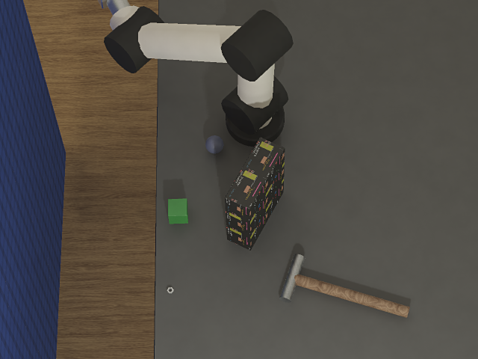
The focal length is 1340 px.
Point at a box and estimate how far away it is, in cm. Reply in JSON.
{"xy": [255, 193], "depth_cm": 288.3}
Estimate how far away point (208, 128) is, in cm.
320.8
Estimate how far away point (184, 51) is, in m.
2.98
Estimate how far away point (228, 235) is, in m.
3.05
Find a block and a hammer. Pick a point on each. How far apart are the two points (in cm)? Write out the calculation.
Block: pixel (178, 211), depth ≈ 306.3 cm
Hammer: pixel (334, 290), depth ≈ 298.9 cm
Offset across the image ≈ 39.3 cm
Depth offset = 306.3 - 298.9 = 7.4 cm
Total distance = sqrt(offset across the image^2 + depth offset^2) = sqrt(39.3^2 + 7.4^2) = 40.0 cm
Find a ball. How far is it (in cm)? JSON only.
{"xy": [214, 144], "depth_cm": 314.2}
